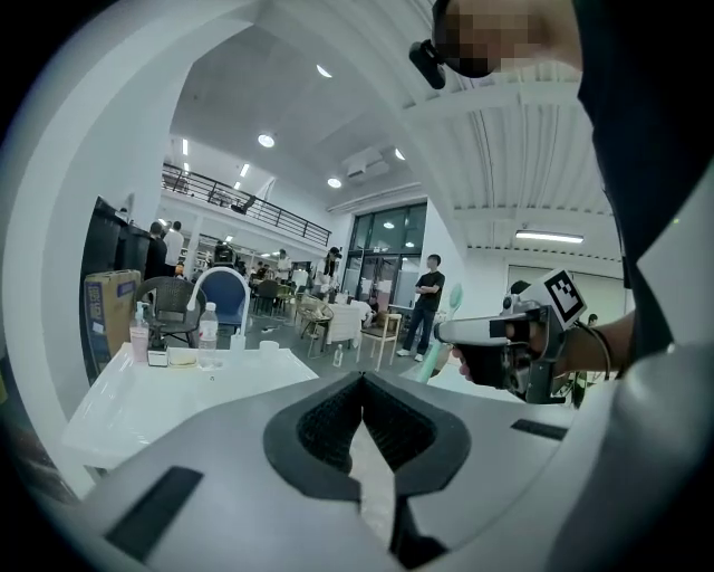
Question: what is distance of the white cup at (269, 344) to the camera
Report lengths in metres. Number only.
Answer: 0.65

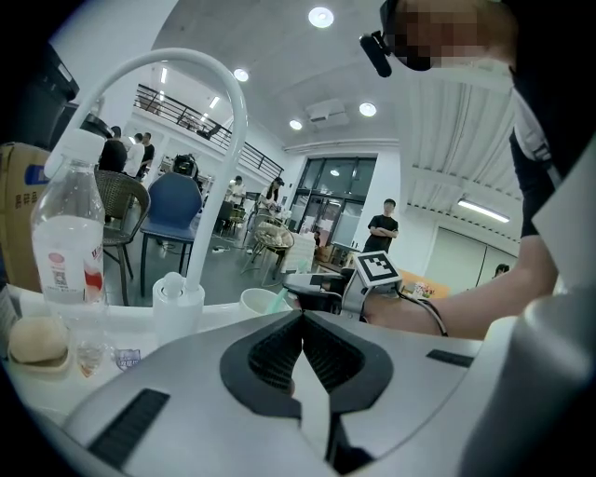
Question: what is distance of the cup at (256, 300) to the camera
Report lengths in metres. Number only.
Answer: 0.24

